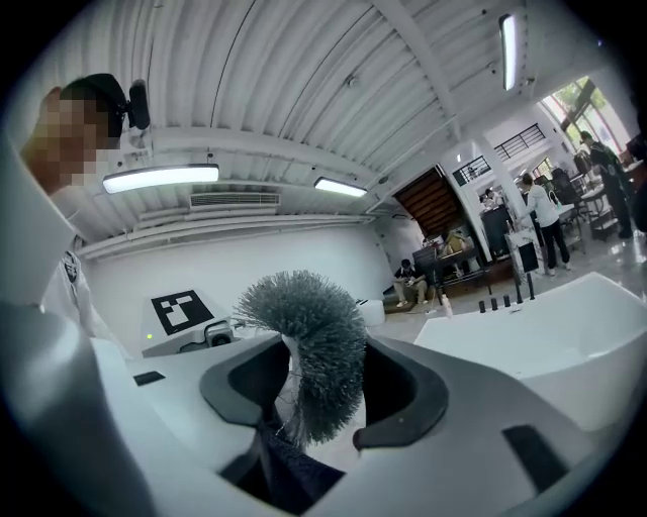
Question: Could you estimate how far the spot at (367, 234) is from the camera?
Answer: 419.2 cm

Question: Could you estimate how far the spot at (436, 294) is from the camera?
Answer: 273.1 cm

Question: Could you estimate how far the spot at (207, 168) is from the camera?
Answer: 110.6 cm

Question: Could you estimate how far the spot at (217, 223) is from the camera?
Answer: 193.3 cm

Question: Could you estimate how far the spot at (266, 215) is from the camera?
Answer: 239.2 cm

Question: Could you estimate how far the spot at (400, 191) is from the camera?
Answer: 332.5 cm

